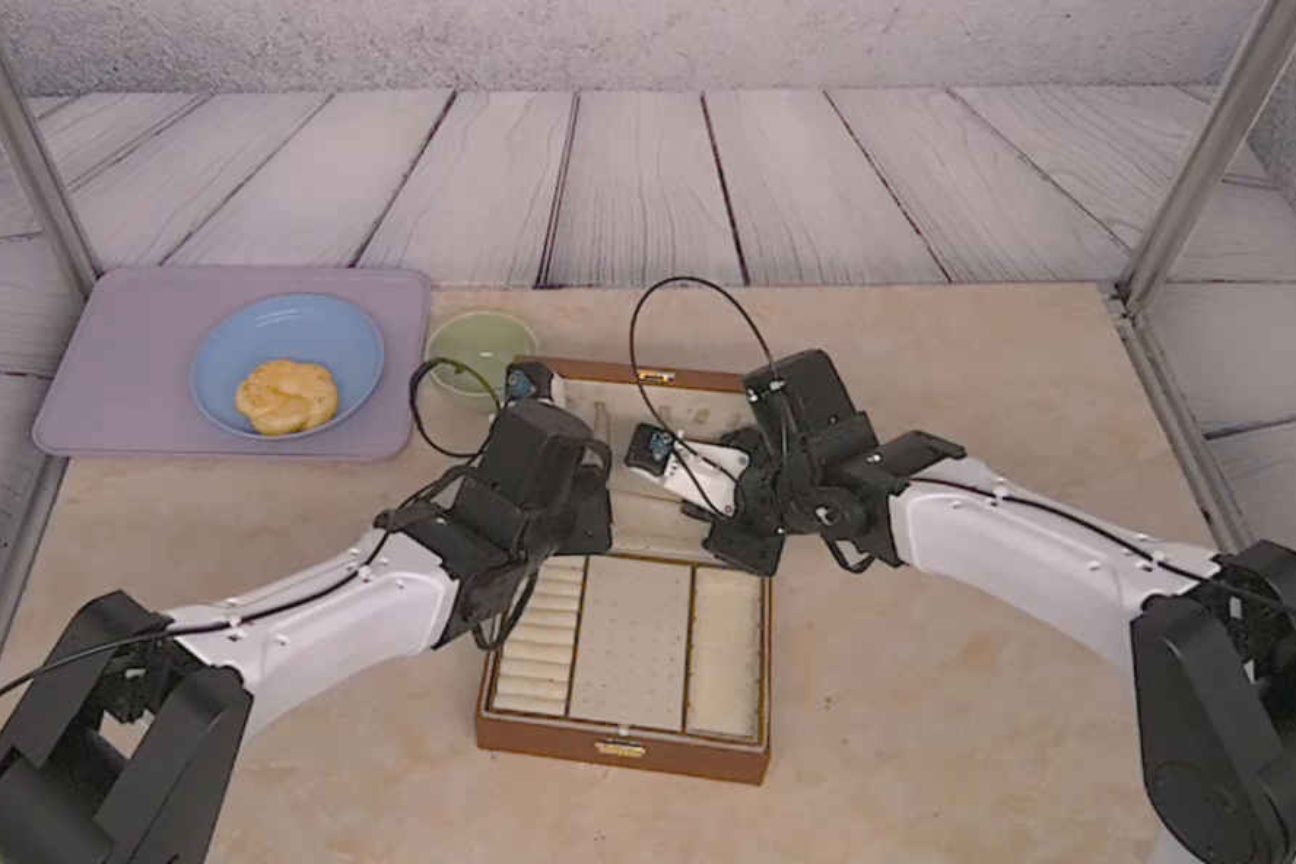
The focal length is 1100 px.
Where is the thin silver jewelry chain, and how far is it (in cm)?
(334, 747), 90.3 cm
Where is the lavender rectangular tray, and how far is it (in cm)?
(149, 324), 120.5 cm
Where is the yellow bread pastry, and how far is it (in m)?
(282, 396), 1.096 m
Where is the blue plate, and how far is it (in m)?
(278, 324), 1.190 m
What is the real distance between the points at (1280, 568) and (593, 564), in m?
0.536
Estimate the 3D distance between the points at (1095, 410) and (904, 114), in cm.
36.1
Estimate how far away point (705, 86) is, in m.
1.075
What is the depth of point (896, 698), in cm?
93.0
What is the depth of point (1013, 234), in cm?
121.6
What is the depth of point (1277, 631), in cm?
52.0
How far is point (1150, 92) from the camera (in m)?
1.081
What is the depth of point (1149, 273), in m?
1.221
